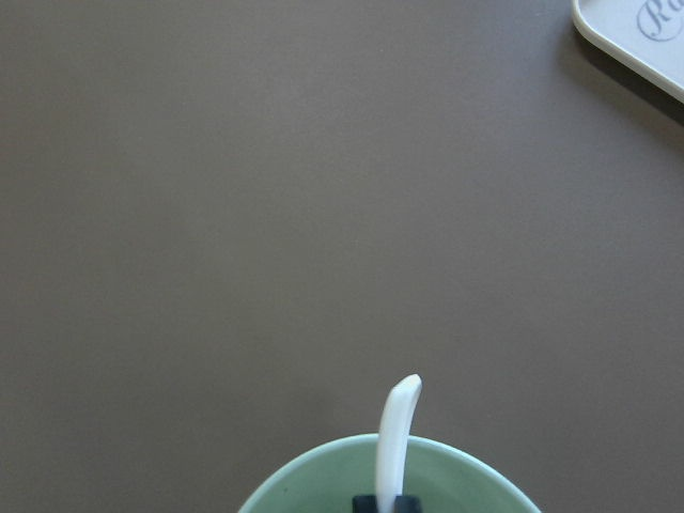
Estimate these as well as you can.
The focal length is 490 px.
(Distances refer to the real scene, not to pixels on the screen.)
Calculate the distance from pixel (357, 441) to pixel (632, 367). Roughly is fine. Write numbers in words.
Five inches
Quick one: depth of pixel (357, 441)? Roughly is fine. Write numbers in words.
Eight inches
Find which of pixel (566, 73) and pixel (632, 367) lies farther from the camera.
Pixel (566, 73)
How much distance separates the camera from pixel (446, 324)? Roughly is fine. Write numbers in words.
Ten inches
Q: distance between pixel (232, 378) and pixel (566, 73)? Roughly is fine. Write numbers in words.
Ten inches
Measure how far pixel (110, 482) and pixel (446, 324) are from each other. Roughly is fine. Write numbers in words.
Seven inches
